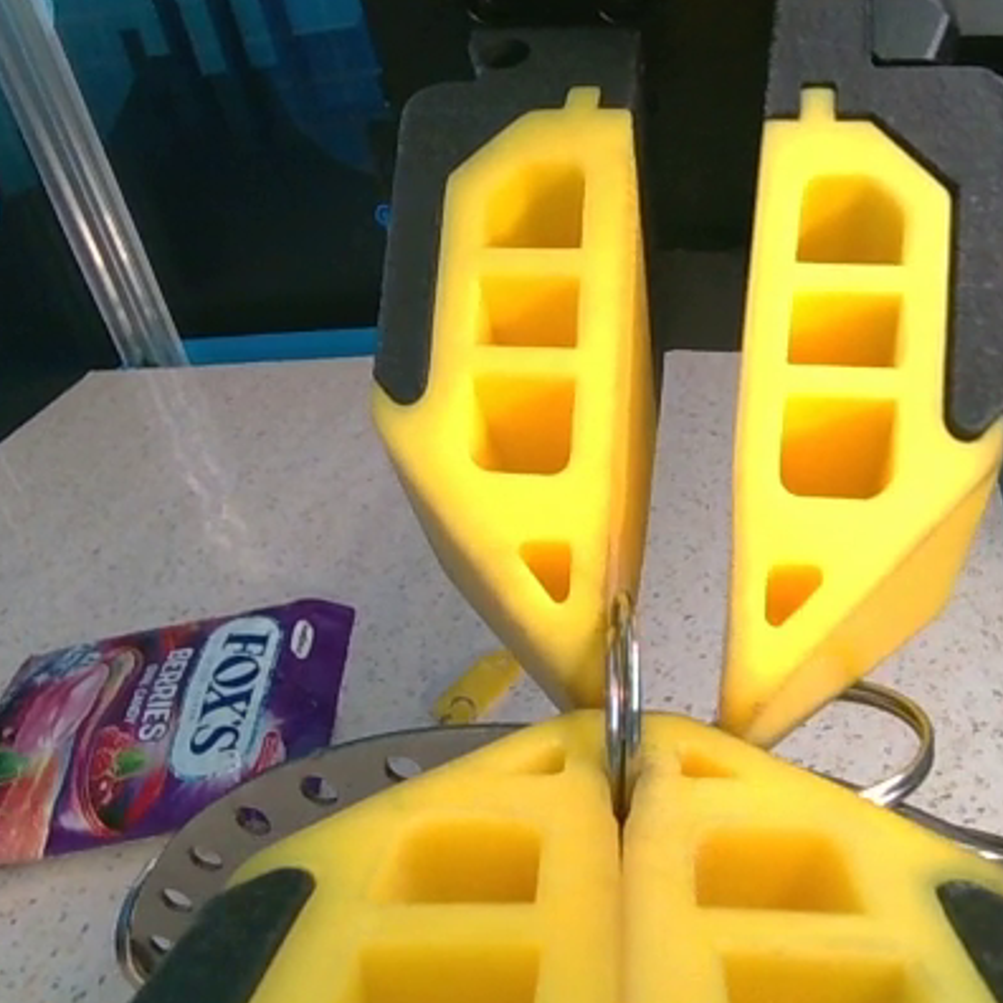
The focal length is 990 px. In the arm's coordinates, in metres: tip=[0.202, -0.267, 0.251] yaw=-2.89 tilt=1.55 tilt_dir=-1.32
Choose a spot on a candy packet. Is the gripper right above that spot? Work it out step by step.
Candy packet: at (117, 735)
Going straight down, the gripper lands at: (623, 773)
Gap right in the picture ≈ -0.248 m
Gap up in the picture ≈ 0.225 m
Picture right, in the arm's axes = (cos(yaw), sin(yaw)) = (cos(-2.89), sin(-2.89)) = (-0.969, -0.249)
Picture up, in the arm's axes = (-sin(yaw), cos(yaw)) = (0.249, -0.969)
Move = gap right × picture right + gap up × picture up = -0.248 × (-0.969, -0.249) + 0.225 × (0.249, -0.969) = (0.296, -0.156) m
New position = tip + move = (0.202, -0.267) + (0.296, -0.156) = (0.498, -0.423) m
Length of the move = √(0.296² + (-0.156)²) = 0.335 m
Lined up (within 0.02 m)? 0.335 ≥ 0.02, so no
